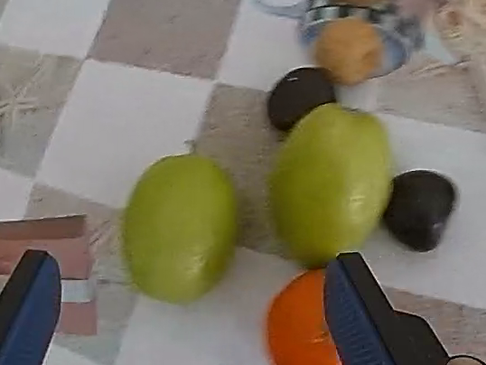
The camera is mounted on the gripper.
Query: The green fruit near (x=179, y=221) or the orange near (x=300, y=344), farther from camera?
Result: the green fruit
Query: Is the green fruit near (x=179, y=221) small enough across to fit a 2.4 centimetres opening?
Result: no
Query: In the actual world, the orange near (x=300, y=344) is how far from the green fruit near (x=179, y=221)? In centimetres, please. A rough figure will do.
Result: 5 centimetres
